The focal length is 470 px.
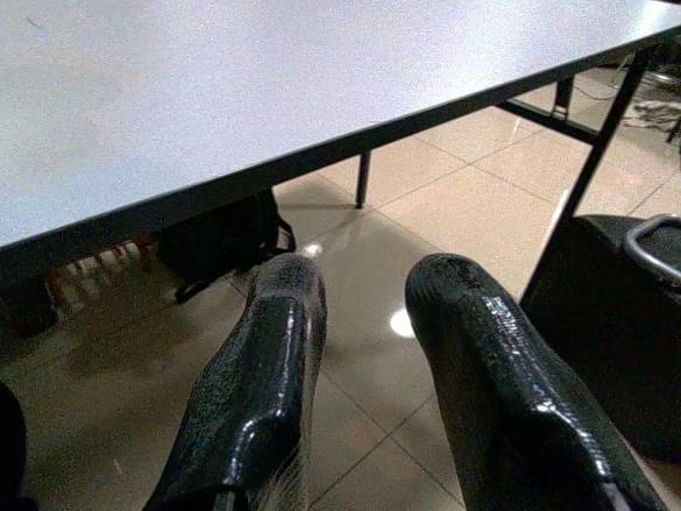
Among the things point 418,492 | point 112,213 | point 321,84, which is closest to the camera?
point 112,213

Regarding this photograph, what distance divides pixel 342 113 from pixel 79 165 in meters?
0.145

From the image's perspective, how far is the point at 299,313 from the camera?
7.5 cm

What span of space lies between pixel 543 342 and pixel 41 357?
114.0 centimetres

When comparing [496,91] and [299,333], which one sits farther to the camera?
[496,91]

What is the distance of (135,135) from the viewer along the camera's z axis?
236 mm

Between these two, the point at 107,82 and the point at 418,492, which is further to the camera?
the point at 418,492

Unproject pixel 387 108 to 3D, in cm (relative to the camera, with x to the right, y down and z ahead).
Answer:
(2.9, -9.2, 29.1)

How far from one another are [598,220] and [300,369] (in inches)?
40.67

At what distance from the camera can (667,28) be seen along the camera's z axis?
578 mm

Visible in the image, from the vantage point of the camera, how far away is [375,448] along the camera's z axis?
0.882 m

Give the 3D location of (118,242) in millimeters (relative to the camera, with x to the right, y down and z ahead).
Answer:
(-96, -6, 202)

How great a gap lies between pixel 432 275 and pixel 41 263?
0.534ft

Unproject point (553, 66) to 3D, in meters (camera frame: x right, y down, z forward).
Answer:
(0.184, -0.163, 0.403)

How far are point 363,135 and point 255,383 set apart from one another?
23.0 centimetres

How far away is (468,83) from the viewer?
34.4 centimetres

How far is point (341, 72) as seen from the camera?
0.334 m

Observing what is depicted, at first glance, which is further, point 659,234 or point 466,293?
point 659,234

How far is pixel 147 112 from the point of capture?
257mm

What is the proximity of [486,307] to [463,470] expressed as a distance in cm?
2.8

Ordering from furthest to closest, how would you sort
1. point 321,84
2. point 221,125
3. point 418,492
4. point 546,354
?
point 418,492, point 321,84, point 221,125, point 546,354

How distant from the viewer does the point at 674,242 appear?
0.876m

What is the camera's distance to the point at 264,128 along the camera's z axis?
254mm
